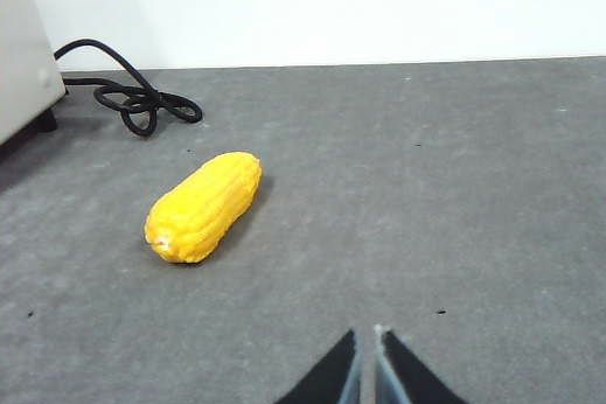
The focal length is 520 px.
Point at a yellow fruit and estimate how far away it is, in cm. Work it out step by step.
Pixel: (192, 217)
Edges: (182, 181), (228, 227)
Apparent size = √((228 - 182)² + (227 - 181)²) = 65 px
Actual size ≈ 4.6 cm
Distance from the camera = focal length · actual size / apparent size = 520 · 4.6 / 65 = 36.8 cm
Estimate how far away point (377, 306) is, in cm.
31.8
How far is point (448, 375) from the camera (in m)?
0.273
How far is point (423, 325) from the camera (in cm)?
30.4
